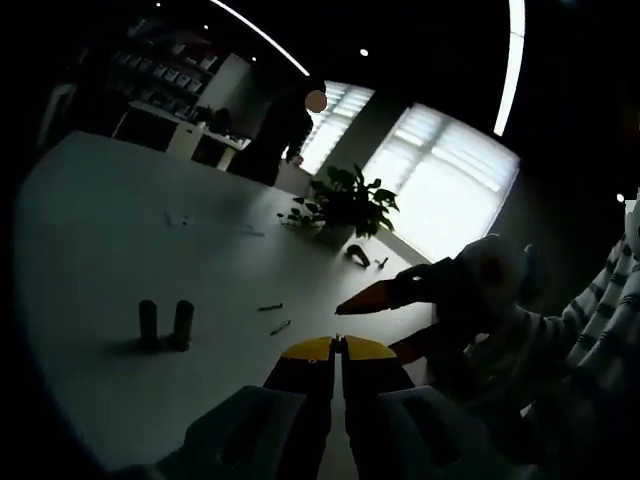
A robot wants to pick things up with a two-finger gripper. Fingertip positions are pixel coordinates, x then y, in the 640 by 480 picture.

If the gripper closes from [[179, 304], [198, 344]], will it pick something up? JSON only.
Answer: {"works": true}

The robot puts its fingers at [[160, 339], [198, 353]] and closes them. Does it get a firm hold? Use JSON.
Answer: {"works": false, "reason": "misses"}

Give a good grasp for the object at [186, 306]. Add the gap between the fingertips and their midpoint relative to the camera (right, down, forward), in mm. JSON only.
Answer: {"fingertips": [[164, 319], [199, 330]], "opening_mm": 42, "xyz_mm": [-161, 85, 171]}

